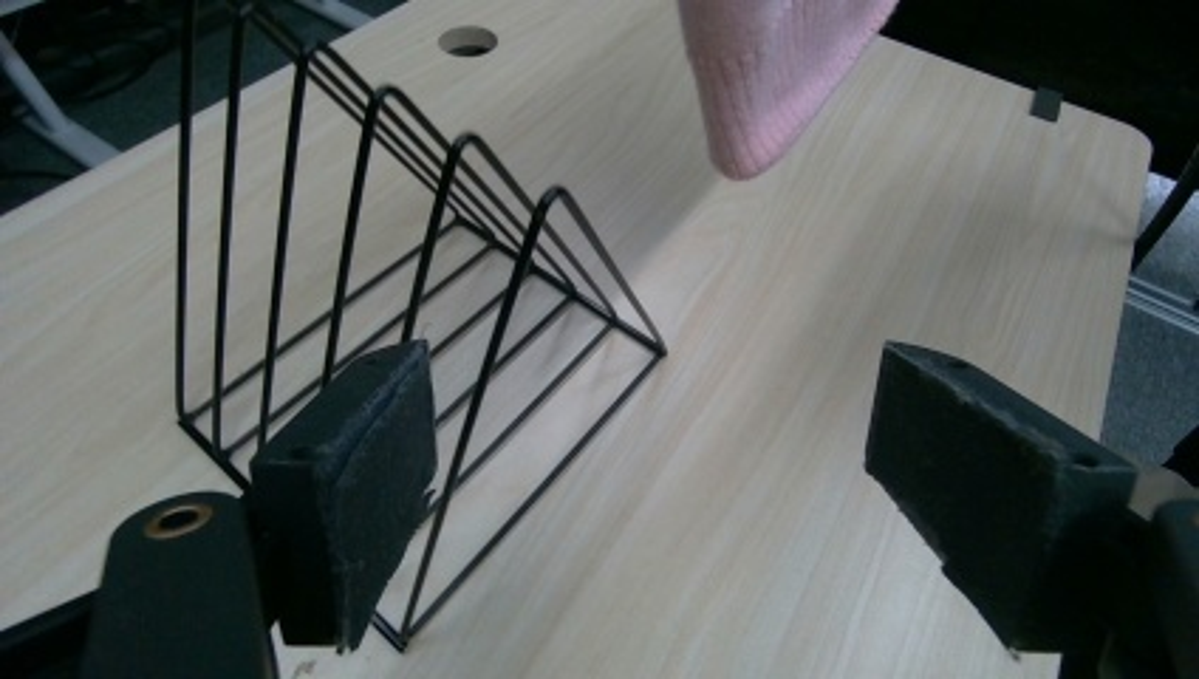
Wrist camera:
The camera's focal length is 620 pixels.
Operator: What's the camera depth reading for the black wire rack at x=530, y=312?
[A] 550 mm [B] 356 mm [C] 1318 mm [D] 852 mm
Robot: B
